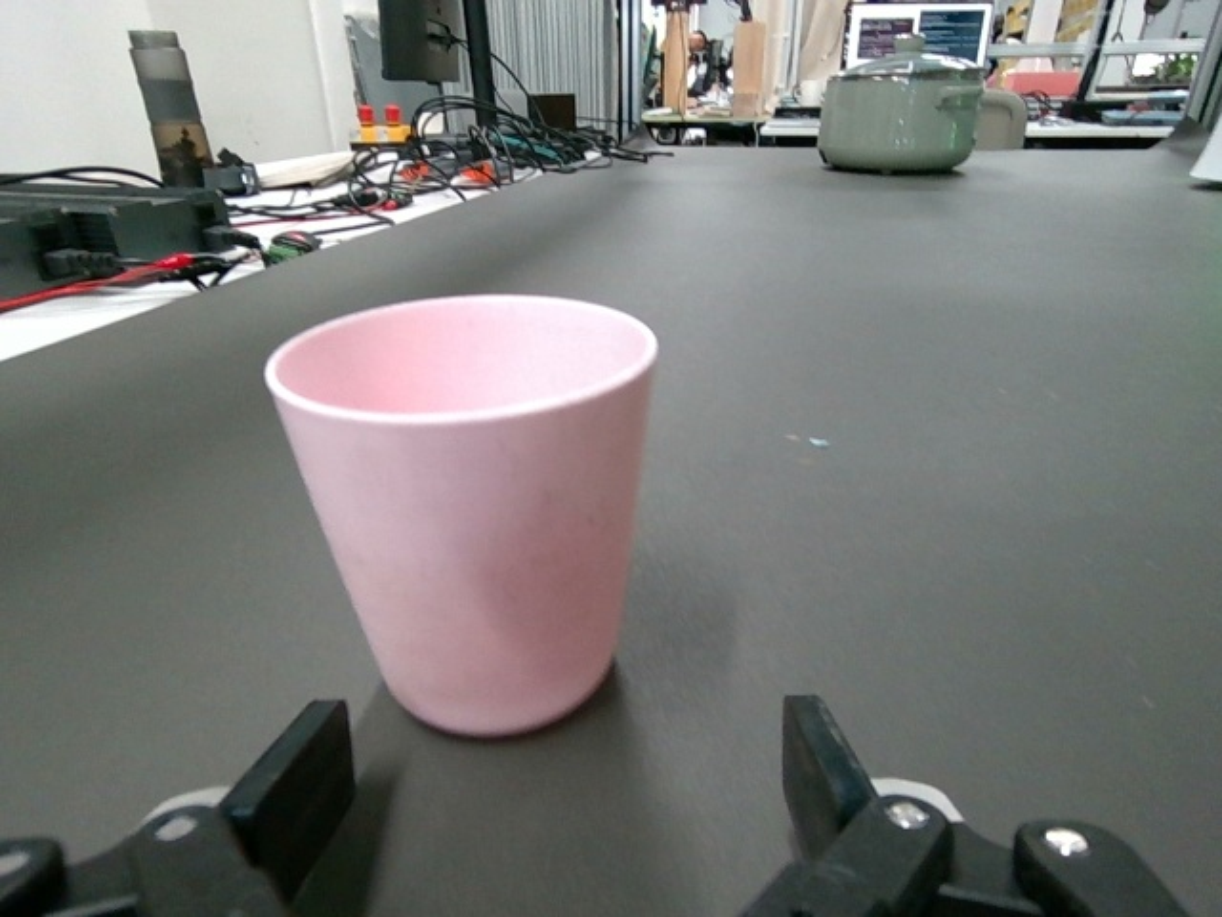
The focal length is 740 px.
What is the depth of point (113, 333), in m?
0.444
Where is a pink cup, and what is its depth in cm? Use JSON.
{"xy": [464, 430], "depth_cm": 11.7}
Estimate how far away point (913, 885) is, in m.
0.089
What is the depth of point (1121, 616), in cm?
19.6
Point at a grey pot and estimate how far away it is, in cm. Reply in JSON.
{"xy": [902, 109], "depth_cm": 109.8}
